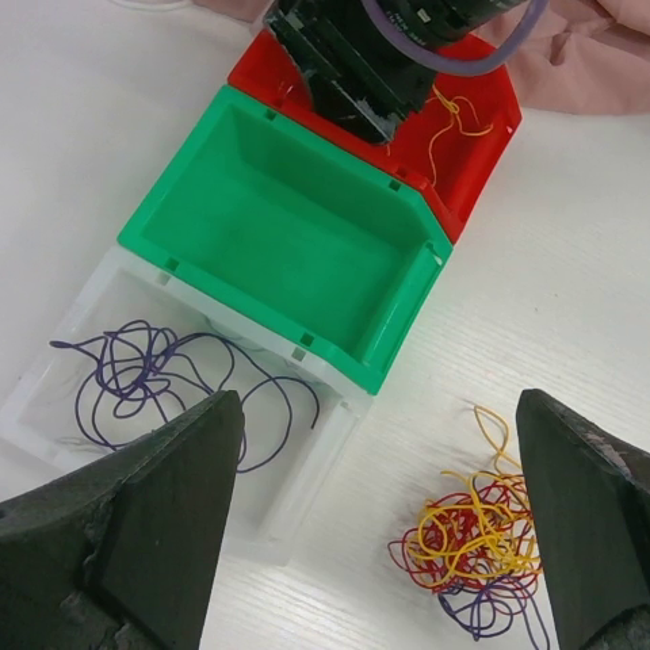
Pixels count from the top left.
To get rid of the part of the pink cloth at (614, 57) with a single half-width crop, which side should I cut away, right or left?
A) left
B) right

B)

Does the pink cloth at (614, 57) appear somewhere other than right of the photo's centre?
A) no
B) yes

A)

